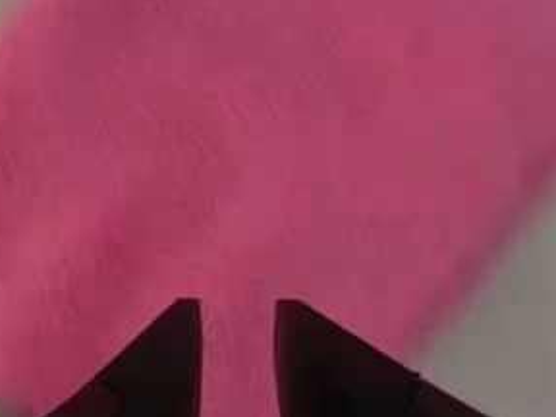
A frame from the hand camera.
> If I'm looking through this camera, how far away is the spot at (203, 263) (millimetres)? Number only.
171
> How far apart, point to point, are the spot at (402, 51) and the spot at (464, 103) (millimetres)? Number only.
21
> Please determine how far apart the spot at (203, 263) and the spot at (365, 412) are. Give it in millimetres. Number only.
108
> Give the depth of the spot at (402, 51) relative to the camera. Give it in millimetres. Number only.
172
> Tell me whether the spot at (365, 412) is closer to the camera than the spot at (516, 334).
Yes
